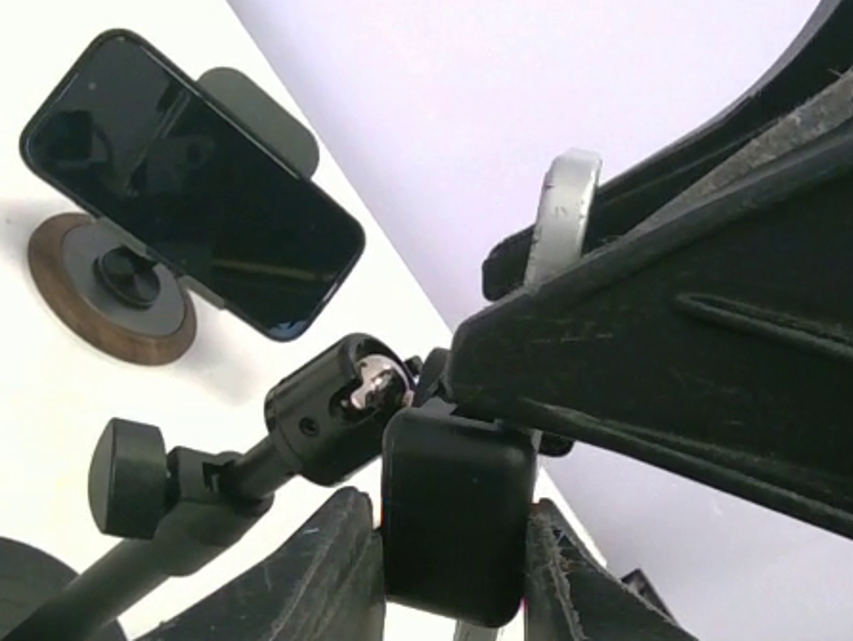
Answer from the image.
Which side edge of the image, right or left, would the low stand at <111, 291> reach if pushed sideways along the longest route out? Answer: Right
To centre the low stand at <111, 291> by trimming the frame, which side should I trim, left or right? Answer: Right
